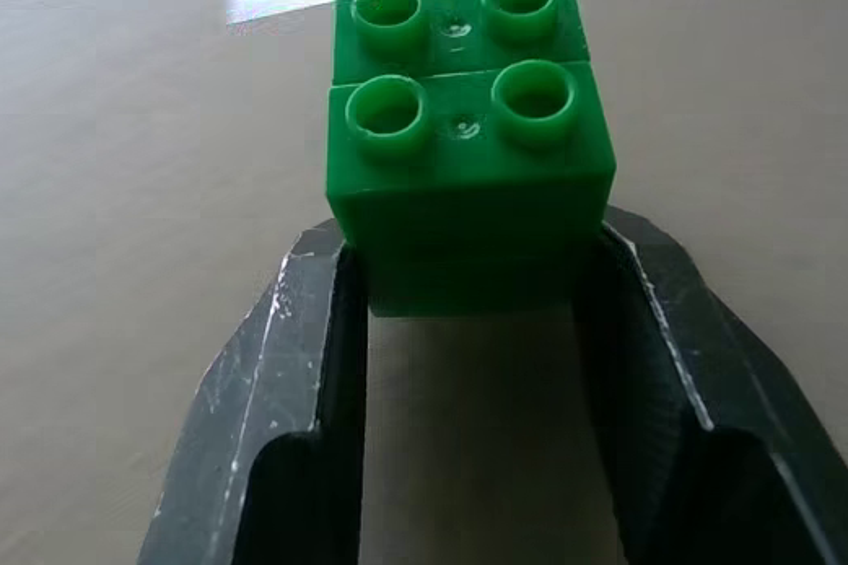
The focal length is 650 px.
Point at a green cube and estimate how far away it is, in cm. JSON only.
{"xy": [471, 158], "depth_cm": 7.7}
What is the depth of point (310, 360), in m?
0.065
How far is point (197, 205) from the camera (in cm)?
13.9
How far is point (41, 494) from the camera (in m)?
0.103
